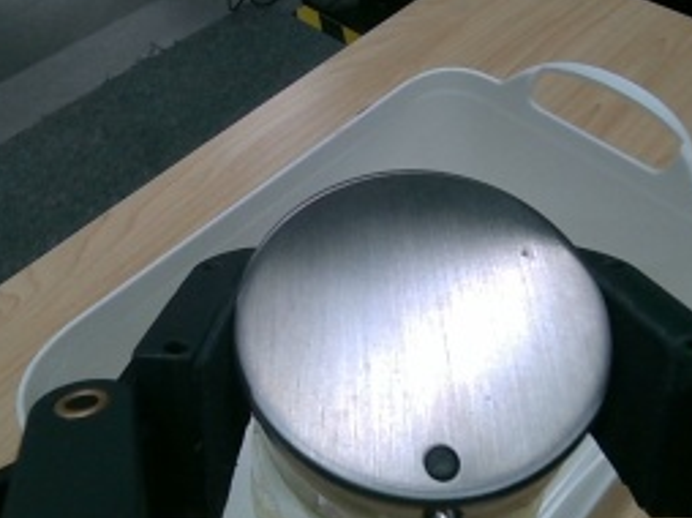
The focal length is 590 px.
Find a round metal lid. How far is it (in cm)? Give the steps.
Location: (423, 331)
Opposite edges: (238, 336), (608, 336)
Apparent size = 608 - 238 = 370 px
Real size ≈ 4.8 cm
Distance from the camera = focal length × real size / apparent size = 590 × 4.8 / 370 = 7.7 cm
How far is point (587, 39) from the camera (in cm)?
45.7
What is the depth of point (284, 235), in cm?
8.5
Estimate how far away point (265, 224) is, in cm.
27.1
